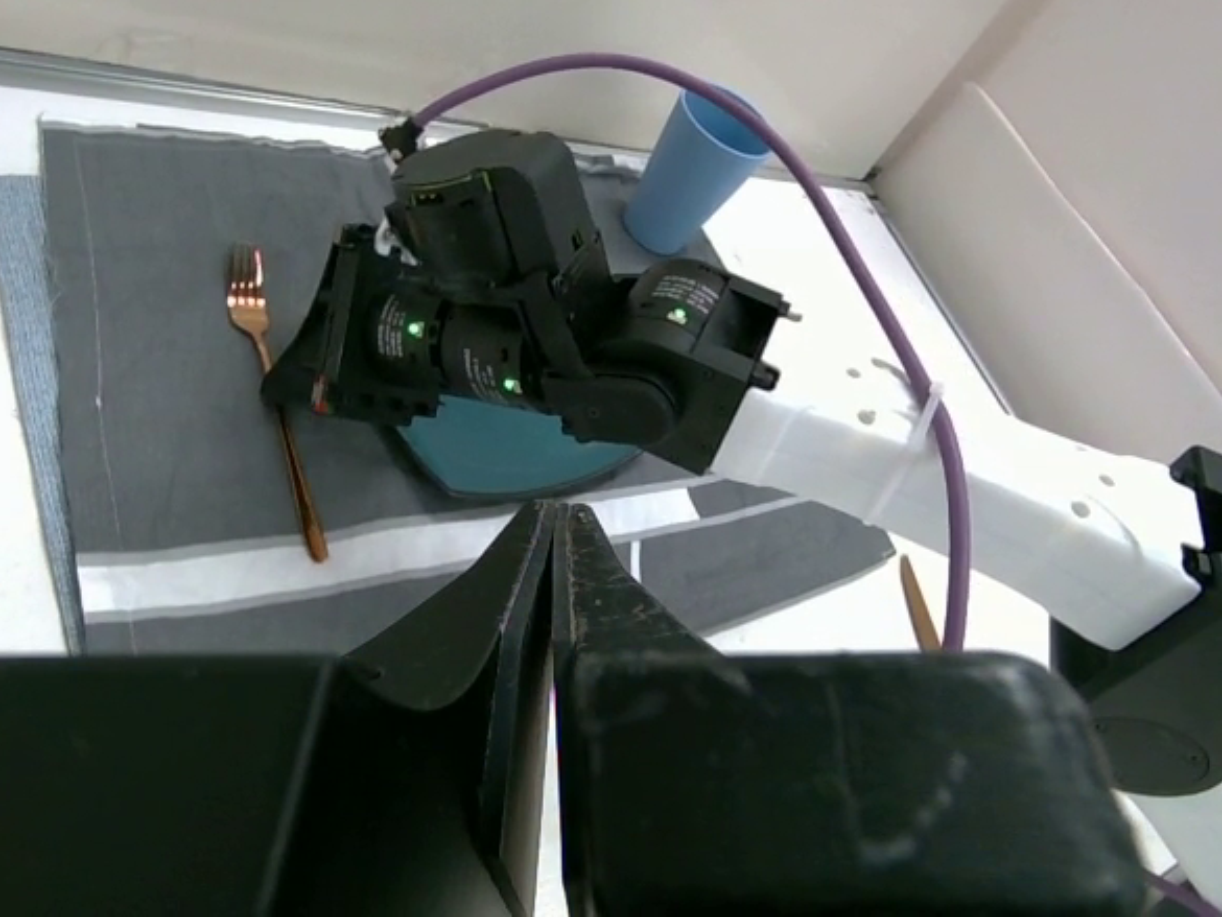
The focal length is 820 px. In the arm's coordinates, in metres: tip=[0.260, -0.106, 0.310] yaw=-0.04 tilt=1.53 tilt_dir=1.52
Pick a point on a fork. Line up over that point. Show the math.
Fork: pixel (247, 301)
Spot straight below the gripper: (305, 819)
Gap right in the picture ~ -0.091 m
Gap up in the picture ~ 0.283 m
Picture right, in the arm's axes = (cos(yaw), sin(yaw)) = (cos(-0.04), sin(-0.04)) = (0.999, -0.040)
Picture up, in the arm's axes = (-sin(yaw), cos(yaw)) = (0.040, 0.999)
Move = gap right * picture right + gap up * picture up = -0.091 * (0.999, -0.040) + 0.283 * (0.040, 0.999) = (-0.080, 0.286) m
Target = tip + move = (0.260, -0.106) + (-0.080, 0.286) = (0.180, 0.180) m
Distance to move = sqrt((-0.080)**2 + 0.286**2) = 0.297 m
Lined up to begin with (within 0.02 m)? 0.297 >= 0.02, so no
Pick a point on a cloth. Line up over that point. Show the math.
Cloth: pixel (195, 562)
Spot straight below the gripper: (305, 819)
Gap right in the picture ~ -0.076 m
Gap up in the picture ~ 0.112 m
Picture right, in the arm's axes = (cos(yaw), sin(yaw)) = (cos(-0.04), sin(-0.04)) = (0.999, -0.040)
Picture up, in the arm's axes = (-sin(yaw), cos(yaw)) = (0.040, 0.999)
Move = gap right * picture right + gap up * picture up = -0.076 * (0.999, -0.040) + 0.112 * (0.040, 0.999) = (-0.071, 0.115) m
Target = tip + move = (0.260, -0.106) + (-0.071, 0.115) = (0.189, 0.009) m
Distance to move = sqrt((-0.071)**2 + 0.115**2) = 0.135 m
Lined up to begin with (within 0.02 m)? 0.135 >= 0.02, so no
